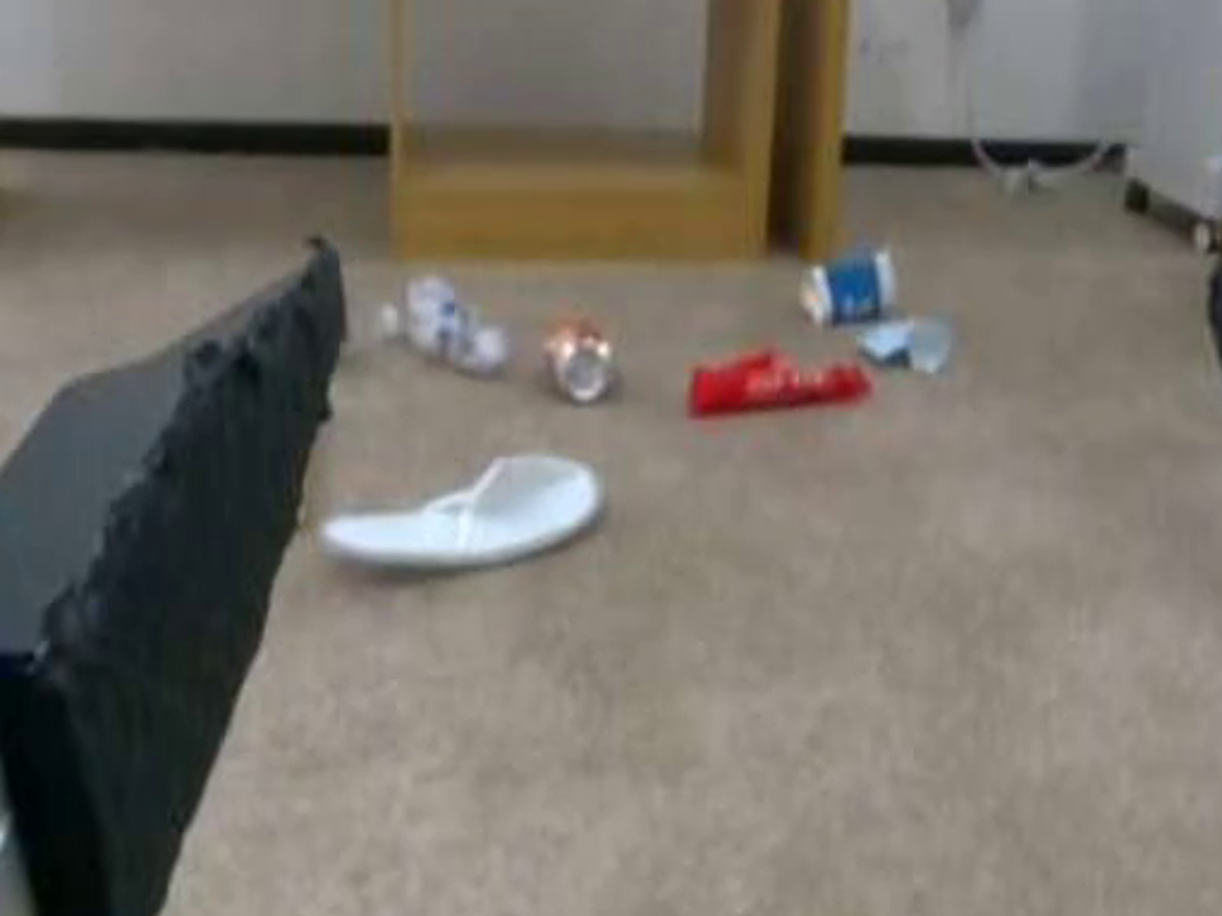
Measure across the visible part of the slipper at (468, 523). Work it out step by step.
Actual size ≈ 22.8 cm
Edges: (362, 561), (597, 478)
Size in the image = sqrt((597 - 362)^2 + (561 - 478)^2) = 249 px
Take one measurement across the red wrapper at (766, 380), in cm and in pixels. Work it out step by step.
Actual size ≈ 20.9 cm
Edges: (692, 388), (861, 370)
Size in the image = sqrt((861 - 692)^2 + (388 - 370)^2) = 170 px
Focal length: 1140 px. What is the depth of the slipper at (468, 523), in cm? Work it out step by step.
Distance from the camera = focal length * actual size / size in the image = 1140 * 22.8 / 249 = 104.4 cm
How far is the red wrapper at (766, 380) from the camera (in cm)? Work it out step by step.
Distance from the camera = focal length * actual size / size in the image = 1140 * 20.9 / 170 = 140.2 cm
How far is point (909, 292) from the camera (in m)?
1.728
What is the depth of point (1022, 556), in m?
1.090
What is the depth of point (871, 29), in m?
2.408
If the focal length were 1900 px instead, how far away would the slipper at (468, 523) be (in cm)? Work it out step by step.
Distance from the camera = focal length * actual size / size in the image = 1900 * 22.8 / 249 = 174.0 cm
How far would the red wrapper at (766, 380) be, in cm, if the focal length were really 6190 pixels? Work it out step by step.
Distance from the camera = focal length * actual size / size in the image = 6190 * 20.9 / 170 = 761.0 cm
